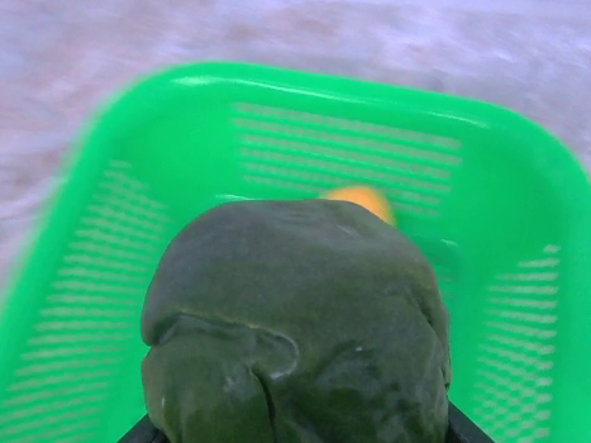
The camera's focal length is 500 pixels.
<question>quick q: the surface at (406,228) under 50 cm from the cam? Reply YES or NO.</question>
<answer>YES</answer>
